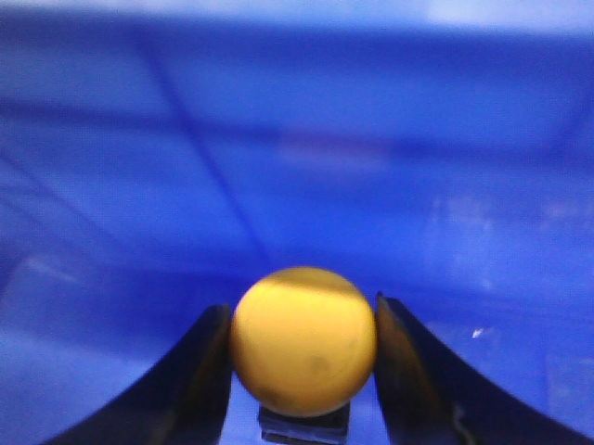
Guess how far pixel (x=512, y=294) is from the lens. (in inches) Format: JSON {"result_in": 6.6}
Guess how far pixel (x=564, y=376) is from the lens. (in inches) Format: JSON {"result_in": 7.2}
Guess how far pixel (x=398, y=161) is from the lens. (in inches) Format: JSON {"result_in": 3.8}
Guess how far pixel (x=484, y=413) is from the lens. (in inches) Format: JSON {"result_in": 2.6}
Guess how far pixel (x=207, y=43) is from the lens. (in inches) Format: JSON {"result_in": 3.0}
